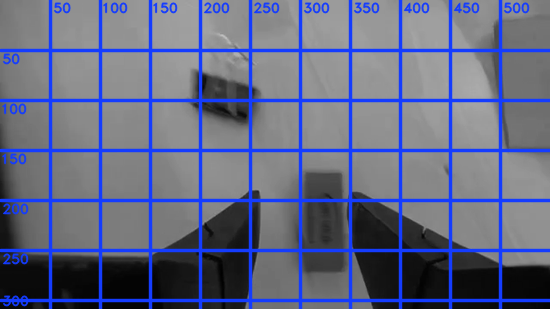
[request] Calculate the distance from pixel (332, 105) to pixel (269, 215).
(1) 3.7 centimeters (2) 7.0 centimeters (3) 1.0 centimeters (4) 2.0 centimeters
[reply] 2
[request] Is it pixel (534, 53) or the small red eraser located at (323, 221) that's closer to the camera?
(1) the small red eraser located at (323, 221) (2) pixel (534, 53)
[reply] 1
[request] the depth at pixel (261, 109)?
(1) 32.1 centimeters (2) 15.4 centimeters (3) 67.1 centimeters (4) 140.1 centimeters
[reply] 2
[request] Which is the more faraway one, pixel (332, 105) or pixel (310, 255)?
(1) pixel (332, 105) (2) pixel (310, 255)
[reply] 1
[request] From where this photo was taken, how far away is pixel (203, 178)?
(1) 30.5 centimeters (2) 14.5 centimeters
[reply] 2
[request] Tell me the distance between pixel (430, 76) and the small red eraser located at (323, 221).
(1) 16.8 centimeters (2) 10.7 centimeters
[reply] 2
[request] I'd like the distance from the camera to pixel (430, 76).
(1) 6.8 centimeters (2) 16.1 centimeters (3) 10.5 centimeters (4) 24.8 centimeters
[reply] 2
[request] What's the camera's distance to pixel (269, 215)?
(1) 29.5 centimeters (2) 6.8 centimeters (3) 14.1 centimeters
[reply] 3
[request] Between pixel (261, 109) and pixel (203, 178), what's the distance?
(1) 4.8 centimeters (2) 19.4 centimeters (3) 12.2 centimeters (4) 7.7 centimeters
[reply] 1
